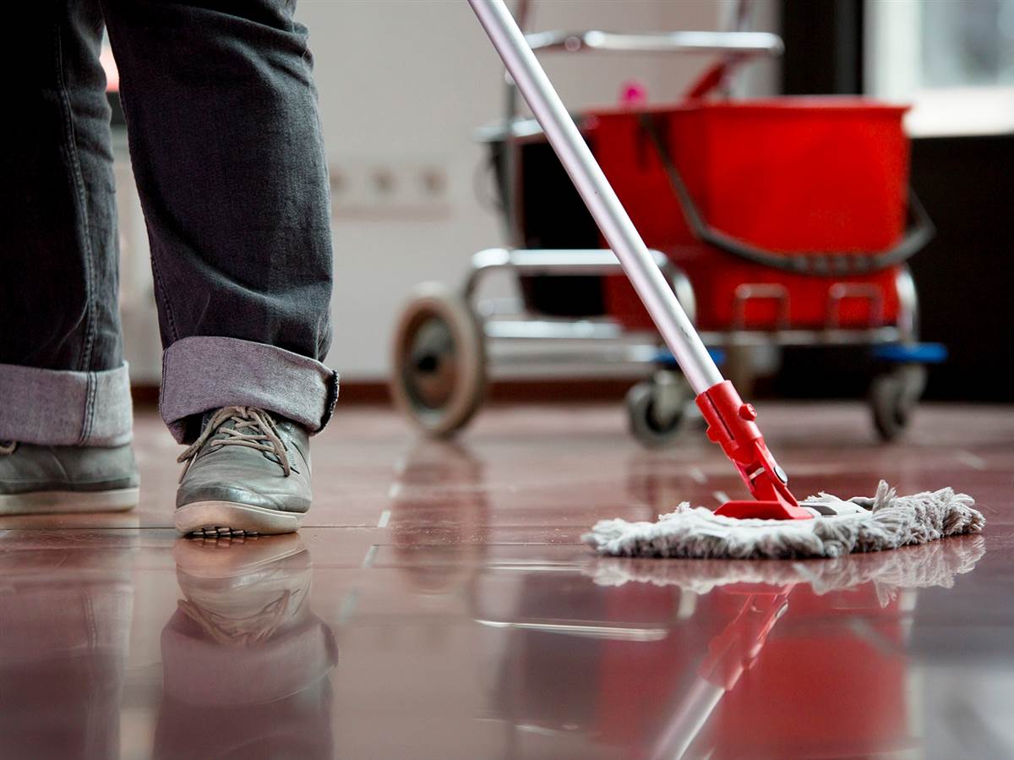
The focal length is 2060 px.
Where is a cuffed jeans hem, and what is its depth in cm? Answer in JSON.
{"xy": [242, 383], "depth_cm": 178.3}
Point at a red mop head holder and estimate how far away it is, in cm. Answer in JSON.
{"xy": [747, 456], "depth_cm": 167.2}
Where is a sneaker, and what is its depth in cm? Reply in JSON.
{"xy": [244, 475], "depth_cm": 175.2}
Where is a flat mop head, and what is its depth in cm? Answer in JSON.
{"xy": [796, 536], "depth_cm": 156.5}
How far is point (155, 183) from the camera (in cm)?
180.1
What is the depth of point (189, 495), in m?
1.754
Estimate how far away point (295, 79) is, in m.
1.797
